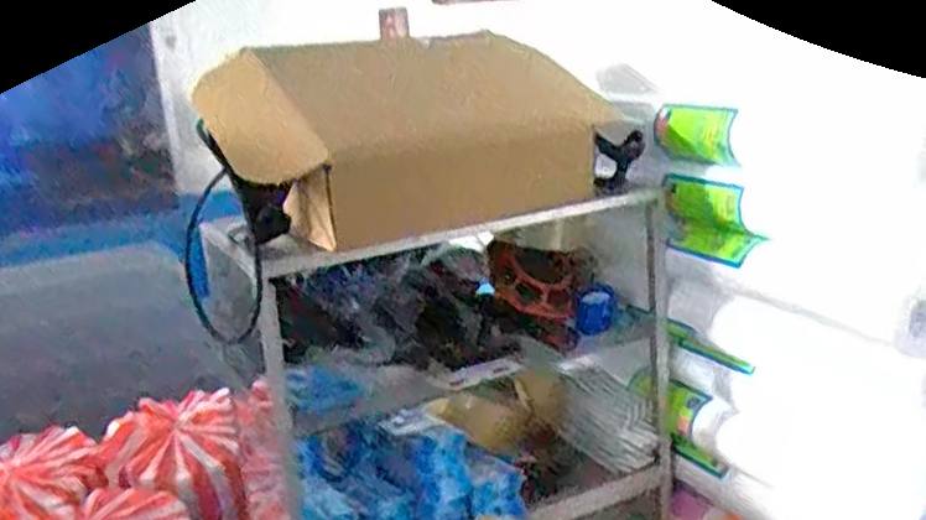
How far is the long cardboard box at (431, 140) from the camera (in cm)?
77.4
